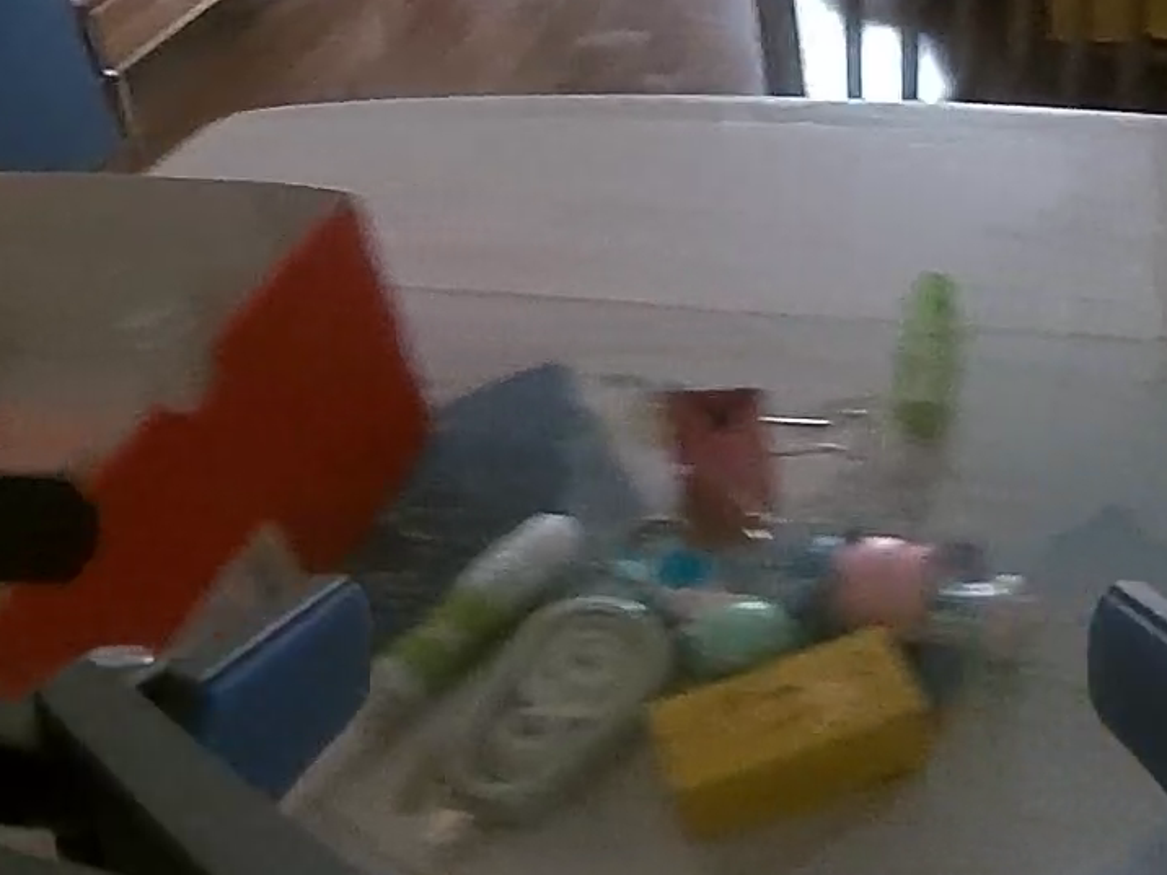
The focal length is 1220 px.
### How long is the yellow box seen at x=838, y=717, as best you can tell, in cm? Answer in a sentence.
Lengthwise, the yellow box seen at x=838, y=717 comes in at around 7.4 centimeters.

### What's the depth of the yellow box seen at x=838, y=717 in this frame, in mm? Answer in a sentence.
From the viewpoint of this photo, the yellow box seen at x=838, y=717 is 315 millimeters away.

